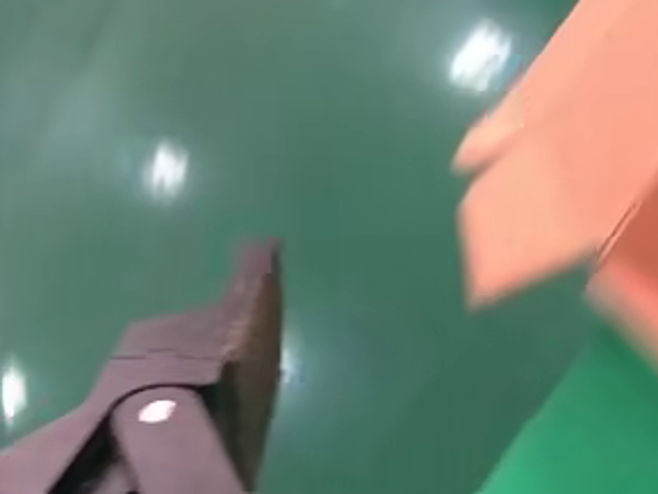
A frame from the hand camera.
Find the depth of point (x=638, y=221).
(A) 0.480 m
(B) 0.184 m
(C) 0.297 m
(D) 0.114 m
(C)
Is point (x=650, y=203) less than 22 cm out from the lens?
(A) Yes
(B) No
(B)
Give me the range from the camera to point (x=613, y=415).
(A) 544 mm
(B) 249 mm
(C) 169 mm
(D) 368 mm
(D)
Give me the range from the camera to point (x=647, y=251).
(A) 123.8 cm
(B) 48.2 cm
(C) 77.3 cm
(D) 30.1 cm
(D)
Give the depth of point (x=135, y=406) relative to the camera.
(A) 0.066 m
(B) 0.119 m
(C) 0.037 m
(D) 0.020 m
(B)
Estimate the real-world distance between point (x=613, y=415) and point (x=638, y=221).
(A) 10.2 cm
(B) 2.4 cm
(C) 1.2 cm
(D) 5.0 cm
(A)
